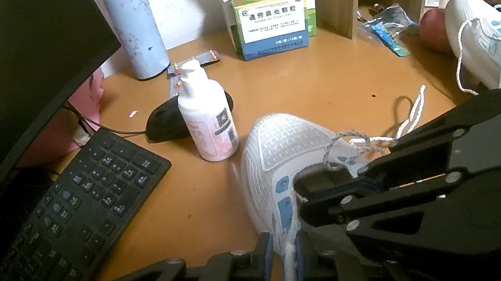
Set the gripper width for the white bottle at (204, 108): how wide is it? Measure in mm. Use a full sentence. The white bottle at (204, 108) measures 43 mm across.
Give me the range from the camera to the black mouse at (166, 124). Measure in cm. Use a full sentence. The estimated depth of the black mouse at (166, 124) from the camera is 32.6 cm.
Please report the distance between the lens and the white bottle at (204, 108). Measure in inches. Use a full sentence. From the viewpoint of this photo, the white bottle at (204, 108) is 10.0 in away.
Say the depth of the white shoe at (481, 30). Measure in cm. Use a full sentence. The white shoe at (481, 30) is at a depth of 27.6 cm.
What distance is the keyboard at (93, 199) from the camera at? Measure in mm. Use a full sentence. From the viewpoint of this photo, the keyboard at (93, 199) is 267 mm away.
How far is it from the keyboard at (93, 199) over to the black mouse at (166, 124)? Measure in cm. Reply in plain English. Straight-line distance, the keyboard at (93, 199) to the black mouse at (166, 124): 12.2 cm.
